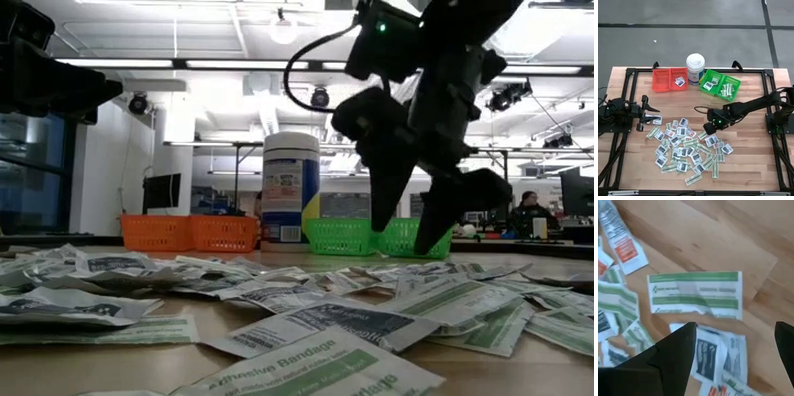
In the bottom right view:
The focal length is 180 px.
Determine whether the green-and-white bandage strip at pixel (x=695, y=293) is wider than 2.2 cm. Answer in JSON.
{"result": true}
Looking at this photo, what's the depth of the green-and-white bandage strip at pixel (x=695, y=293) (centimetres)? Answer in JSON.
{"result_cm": 14.2}
